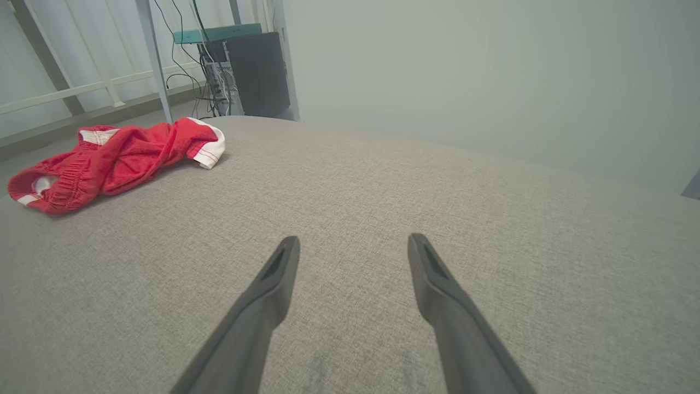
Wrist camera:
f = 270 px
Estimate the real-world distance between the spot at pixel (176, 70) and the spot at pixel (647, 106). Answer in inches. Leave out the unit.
80.5

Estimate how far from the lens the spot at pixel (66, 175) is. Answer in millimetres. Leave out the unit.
271

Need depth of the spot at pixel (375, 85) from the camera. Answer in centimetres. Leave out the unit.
66.9

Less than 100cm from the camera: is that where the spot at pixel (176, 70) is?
No

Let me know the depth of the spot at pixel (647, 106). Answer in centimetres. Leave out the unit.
44.6

